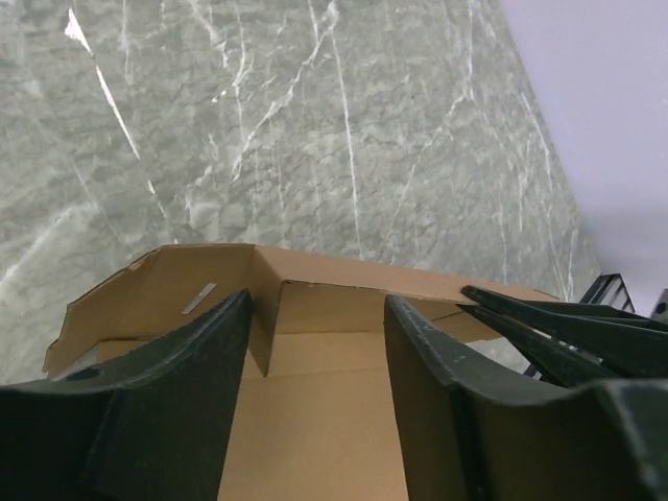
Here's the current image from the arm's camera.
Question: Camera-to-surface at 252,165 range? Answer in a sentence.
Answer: It's about 30.6 cm away.

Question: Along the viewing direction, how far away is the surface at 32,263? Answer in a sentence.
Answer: I'd say 21.6 cm.

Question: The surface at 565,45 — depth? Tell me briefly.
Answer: Somewhere near 59.6 cm.

